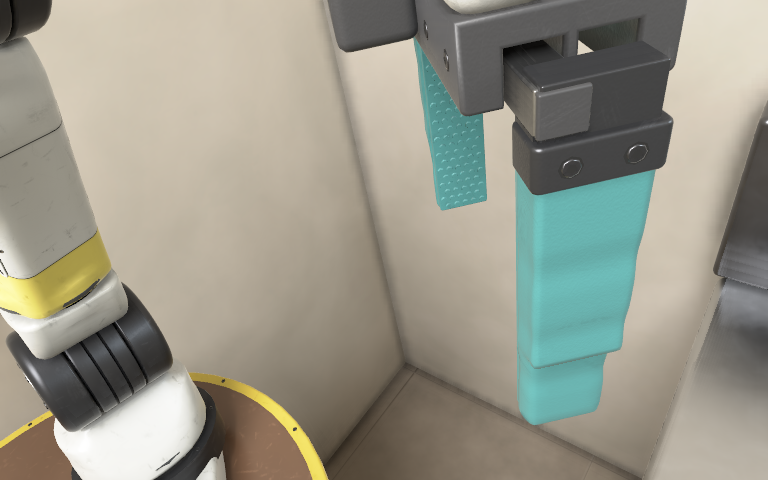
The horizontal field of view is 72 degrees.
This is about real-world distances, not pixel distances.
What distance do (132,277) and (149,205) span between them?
0.421 feet

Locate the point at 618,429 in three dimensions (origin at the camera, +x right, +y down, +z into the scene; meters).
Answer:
(0.597, 0.482, 1.348)

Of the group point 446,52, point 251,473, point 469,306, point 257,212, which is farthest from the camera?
point 469,306

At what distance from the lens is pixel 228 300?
1101mm

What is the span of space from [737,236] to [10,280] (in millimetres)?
862

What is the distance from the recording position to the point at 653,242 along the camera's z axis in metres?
0.957

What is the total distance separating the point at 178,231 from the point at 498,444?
1111 millimetres

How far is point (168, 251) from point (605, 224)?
3.104 ft

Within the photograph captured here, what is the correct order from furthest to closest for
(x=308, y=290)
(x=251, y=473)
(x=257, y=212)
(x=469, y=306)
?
(x=469, y=306) → (x=308, y=290) → (x=257, y=212) → (x=251, y=473)

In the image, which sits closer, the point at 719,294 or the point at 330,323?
the point at 719,294

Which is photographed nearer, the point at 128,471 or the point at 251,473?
the point at 128,471

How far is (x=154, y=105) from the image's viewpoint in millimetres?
857

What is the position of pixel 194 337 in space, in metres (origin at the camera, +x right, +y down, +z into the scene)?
(-0.378, 0.195, 1.057)

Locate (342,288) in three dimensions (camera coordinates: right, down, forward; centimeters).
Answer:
(-11.1, 12.9, 141.4)

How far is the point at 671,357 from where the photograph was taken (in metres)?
1.096

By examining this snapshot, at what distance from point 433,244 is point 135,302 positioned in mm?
888

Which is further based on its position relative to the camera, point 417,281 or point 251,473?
point 417,281

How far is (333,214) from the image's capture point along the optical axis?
1.297m

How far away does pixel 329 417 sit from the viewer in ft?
5.058

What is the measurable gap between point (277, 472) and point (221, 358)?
1.774ft

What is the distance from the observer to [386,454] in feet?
5.212

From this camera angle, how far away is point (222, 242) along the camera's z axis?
1.046 metres

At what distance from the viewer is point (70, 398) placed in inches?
19.67
